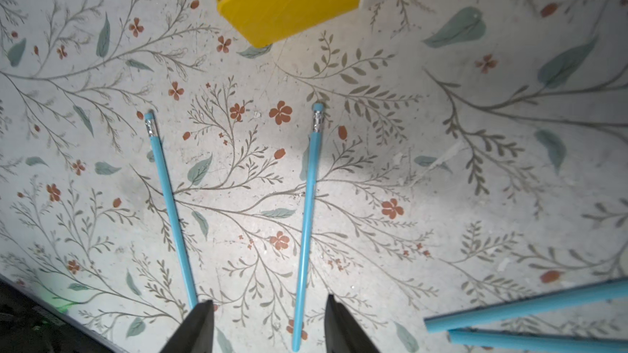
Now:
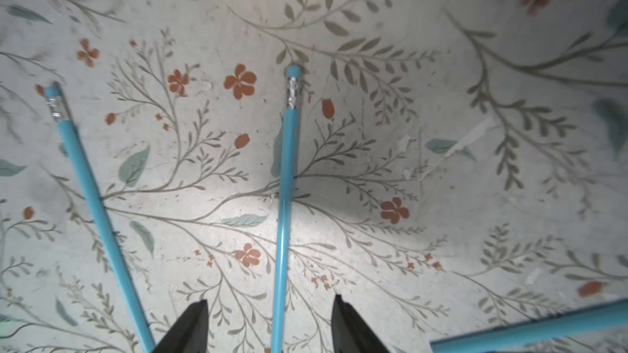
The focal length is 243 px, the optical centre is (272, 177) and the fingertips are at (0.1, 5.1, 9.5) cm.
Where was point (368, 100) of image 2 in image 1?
[371, 127]
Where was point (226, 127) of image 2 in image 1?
[268, 144]
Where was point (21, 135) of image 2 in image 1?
[121, 145]
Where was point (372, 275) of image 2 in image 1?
[376, 259]
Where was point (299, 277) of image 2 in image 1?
[318, 259]
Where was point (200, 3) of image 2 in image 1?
[256, 61]
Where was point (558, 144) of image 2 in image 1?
[512, 162]
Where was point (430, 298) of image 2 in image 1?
[422, 280]
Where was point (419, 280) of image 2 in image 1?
[413, 265]
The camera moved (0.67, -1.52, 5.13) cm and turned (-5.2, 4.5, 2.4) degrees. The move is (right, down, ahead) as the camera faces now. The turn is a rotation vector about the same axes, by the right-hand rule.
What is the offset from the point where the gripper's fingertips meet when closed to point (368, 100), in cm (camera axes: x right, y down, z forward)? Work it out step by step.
Same point in image 1: (371, 127)
Lens distortion: small
Corrected for the turn = (371, 127) rotated by (5.2, -4.5, -2.4) degrees = (349, 102)
Shift in x = 349 - 368 = -19 px
Pixels from centre = 349 - 272 = 77 px
Depth = (focal length * move right - pixels from centre * move ahead) / shift = (243 * 0.67 - 77 * 5.13) / (-19) = (162.81 - 395.01) / (-19) = -232.2 / (-19) = 12.2 cm
Right of the camera ≈ 4.9 cm
Down from the camera ≈ -3.6 cm
From the fingertips = (right, down, depth) - fingertips = (4.9, -3.6, 12.2) - (0.1, 5.1, 9.5) = (4.8, -8.7, 2.7) cm
If I closed now, would that point be between the fingertips? no
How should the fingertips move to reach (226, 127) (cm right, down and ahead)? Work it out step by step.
Same point in image 1: (268, 144)
Lens distortion: small
Corrected for the turn = (268, 144) rotated by (5.2, -4.5, -2.4) degrees = (247, 122)
Shift in x = 247 - 226 = 21 px
Pixels from centre = 247 - 272 = -25 px
Depth = (focal length * move right - pixels from centre * move ahead) / shift = (243 * 0.67 - (-25) * 5.13) / 21 = (162.81 - (-128.25)) / 21 = 291.06 / 21 = 13.9 cm
Right of the camera ≈ -2.6 cm
Down from the camera ≈ -2.6 cm
From the fingertips = (right, down, depth) - fingertips = (-2.6, -2.6, 13.9) - (0.1, 5.1, 9.5) = (-2.7, -7.7, 4.4) cm
If I closed now, would that point be between the fingertips? no
